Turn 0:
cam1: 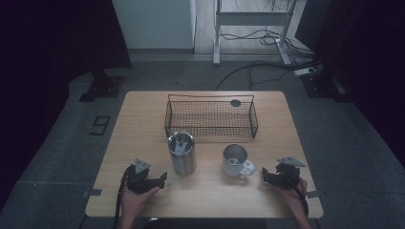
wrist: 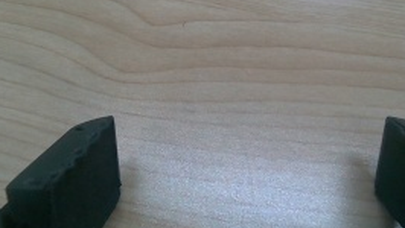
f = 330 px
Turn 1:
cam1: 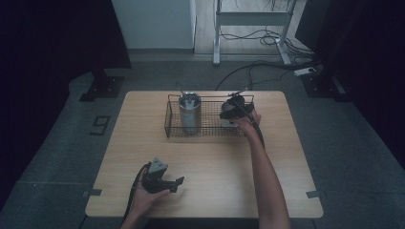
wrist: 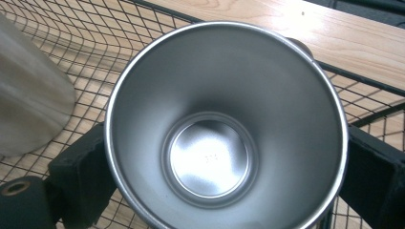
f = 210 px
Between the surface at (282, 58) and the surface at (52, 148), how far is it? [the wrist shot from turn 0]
8.8 cm.

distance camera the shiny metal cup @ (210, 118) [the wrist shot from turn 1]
12.0 cm.

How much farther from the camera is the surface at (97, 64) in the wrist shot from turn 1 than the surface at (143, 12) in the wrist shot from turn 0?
5.9 cm.

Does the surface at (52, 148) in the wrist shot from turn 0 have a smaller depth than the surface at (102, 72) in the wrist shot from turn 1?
Yep.

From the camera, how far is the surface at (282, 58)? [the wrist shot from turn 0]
12.7 cm.

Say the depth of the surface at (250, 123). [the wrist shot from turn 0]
11.5 cm.

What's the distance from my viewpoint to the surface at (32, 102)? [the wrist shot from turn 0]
12.3 cm.

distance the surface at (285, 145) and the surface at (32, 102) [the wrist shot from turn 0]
9.1 cm.

